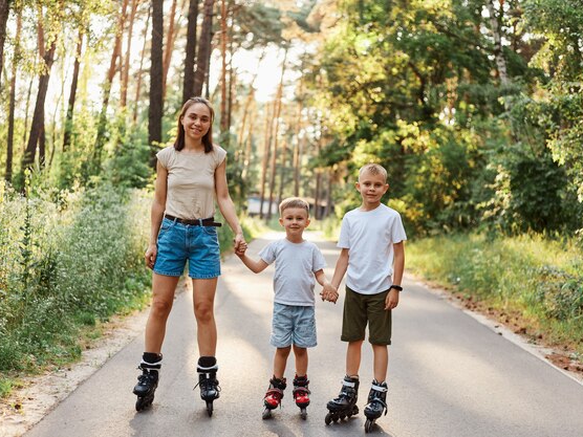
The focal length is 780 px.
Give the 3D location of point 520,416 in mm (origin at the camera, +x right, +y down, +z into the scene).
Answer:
(1738, 1503, 5893)

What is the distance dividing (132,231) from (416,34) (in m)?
15.8

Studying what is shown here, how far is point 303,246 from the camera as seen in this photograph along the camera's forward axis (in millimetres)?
5673

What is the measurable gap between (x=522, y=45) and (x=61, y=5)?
64.1 feet

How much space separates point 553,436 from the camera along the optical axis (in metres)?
5.38

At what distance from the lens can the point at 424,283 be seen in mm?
16586

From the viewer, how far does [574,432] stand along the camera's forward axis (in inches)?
217

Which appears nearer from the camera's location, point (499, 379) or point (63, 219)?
point (499, 379)

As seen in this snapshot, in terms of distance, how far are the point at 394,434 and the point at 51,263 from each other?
4527 mm

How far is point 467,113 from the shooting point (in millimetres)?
25939

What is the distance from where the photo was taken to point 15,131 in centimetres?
3181

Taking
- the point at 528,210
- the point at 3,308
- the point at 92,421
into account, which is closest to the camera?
the point at 92,421

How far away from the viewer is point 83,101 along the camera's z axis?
62.4 feet

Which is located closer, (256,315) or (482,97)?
(256,315)

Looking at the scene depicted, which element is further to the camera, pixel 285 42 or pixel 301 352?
pixel 285 42

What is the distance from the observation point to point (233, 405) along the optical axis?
5.82 meters

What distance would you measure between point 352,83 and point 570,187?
17.9 meters

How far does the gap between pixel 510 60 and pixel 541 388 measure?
20.3 meters

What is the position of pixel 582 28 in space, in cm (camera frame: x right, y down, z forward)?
(424, -276, 1132)

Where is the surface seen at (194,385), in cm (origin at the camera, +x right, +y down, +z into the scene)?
(-80, 137, 637)

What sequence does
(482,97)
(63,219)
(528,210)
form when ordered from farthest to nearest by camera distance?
(482,97), (528,210), (63,219)

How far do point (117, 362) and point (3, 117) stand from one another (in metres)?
23.1

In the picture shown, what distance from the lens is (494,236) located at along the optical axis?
18383mm
